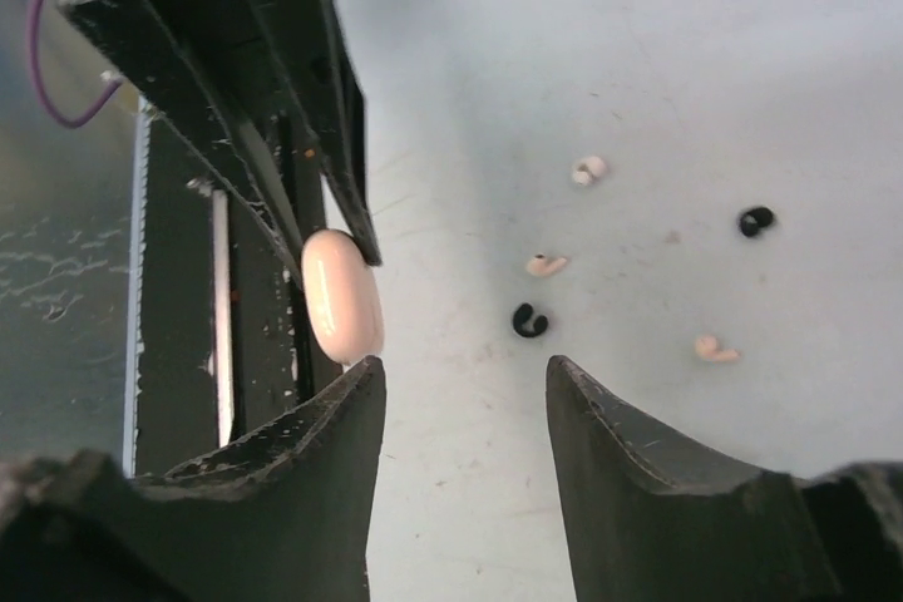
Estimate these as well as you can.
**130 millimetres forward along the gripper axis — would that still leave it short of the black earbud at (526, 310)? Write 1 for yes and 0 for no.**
1

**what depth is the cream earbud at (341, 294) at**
It's 195 millimetres away.

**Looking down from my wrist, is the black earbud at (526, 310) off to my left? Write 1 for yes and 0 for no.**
0

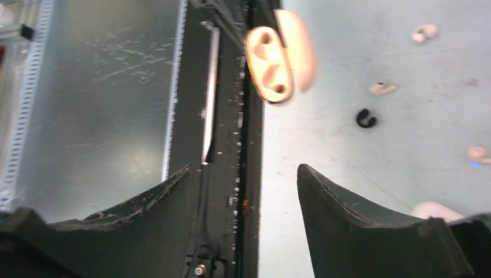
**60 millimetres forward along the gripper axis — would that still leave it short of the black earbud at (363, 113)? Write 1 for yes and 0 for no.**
1

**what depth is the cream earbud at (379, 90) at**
It's 328 millimetres away.

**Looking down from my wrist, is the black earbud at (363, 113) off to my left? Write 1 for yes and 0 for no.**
0

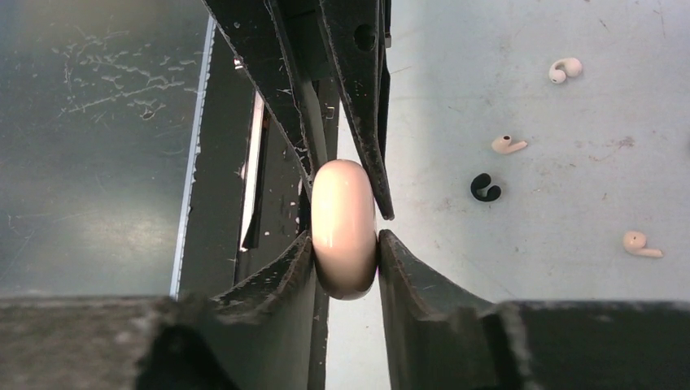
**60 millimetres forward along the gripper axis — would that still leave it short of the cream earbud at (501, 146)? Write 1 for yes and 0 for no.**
1

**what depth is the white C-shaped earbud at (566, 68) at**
It's 326 millimetres away.

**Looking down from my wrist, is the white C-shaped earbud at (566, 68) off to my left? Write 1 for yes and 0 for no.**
0

